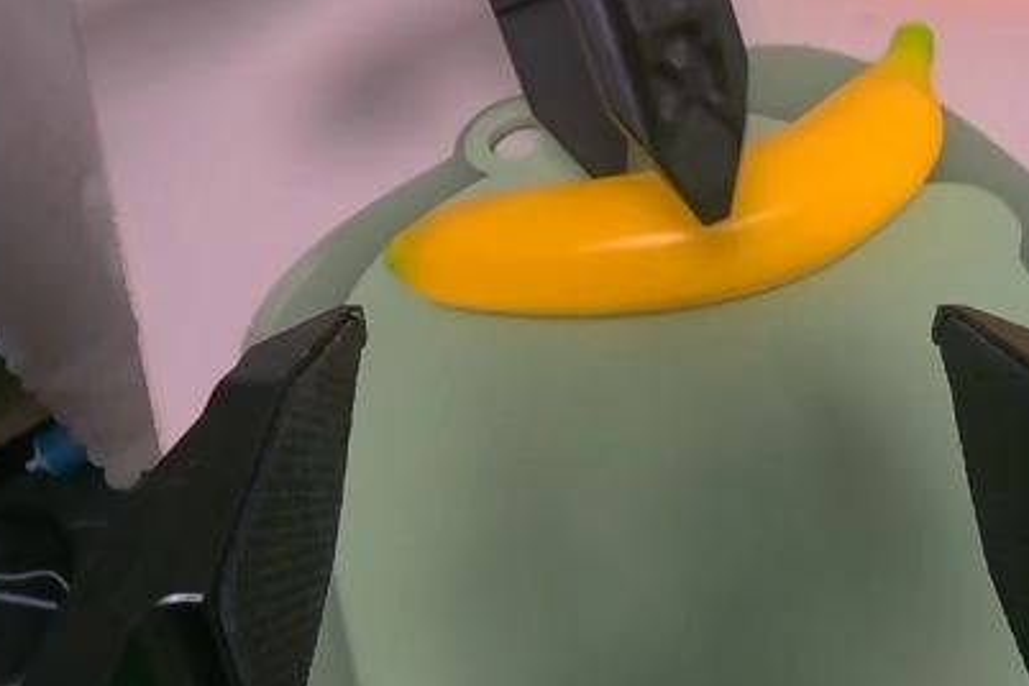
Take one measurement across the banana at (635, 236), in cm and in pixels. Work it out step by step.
Physical size ≈ 13.5 cm
Endpoints: (457, 306), (943, 116)
Size in the image = √((943 - 457)² + (306 - 116)²) = 522 px
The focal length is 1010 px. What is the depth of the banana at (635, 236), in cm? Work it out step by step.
Depth = focal length · physical size / size in the image = 1010 · 13.5 / 522 = 26.1 cm
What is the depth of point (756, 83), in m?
0.302
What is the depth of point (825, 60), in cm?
29.9
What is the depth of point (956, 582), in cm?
19.1
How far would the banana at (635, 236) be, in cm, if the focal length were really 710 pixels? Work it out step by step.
Depth = focal length · physical size / size in the image = 710 · 13.5 / 522 = 18.4 cm
